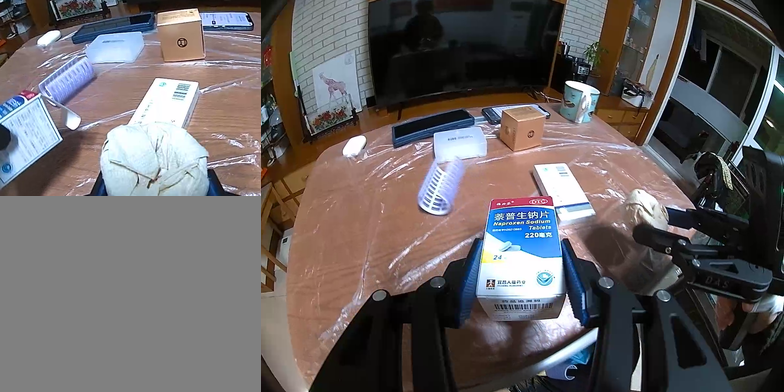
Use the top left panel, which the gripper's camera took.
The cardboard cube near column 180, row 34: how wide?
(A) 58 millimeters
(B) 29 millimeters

(A)

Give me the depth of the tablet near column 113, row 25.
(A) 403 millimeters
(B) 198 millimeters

(A)

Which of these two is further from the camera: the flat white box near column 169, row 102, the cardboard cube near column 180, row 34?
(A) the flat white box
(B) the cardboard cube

(B)

